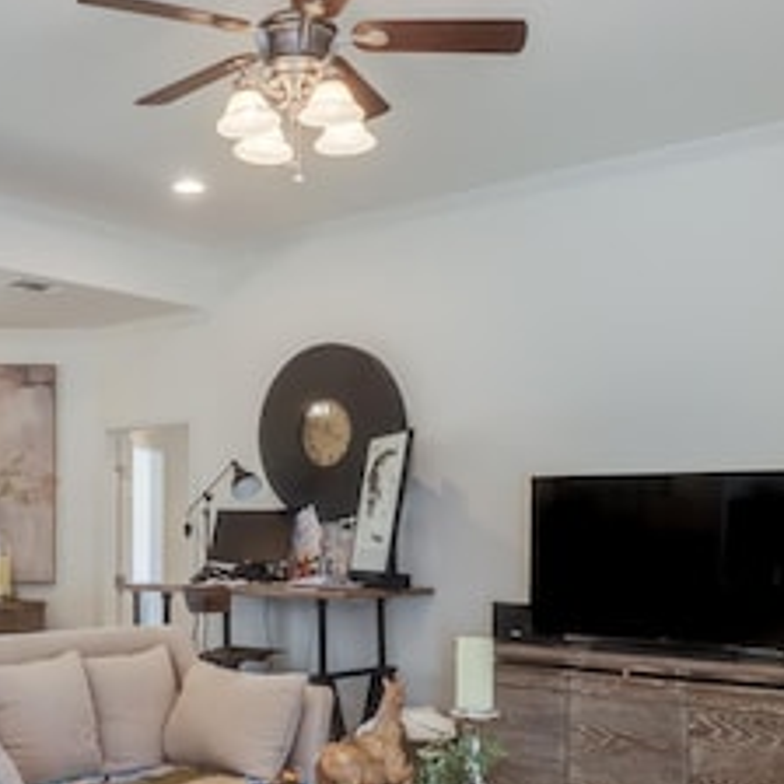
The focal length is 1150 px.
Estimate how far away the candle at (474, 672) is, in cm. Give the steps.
Edges: (474, 635), (474, 719)
Actual size ≈ 22.7 cm
Apparent size = 719 − 635 = 84 px
Distance = focal length × actual size / apparent size = 1150 × 22.7 / 84 = 310.8 cm
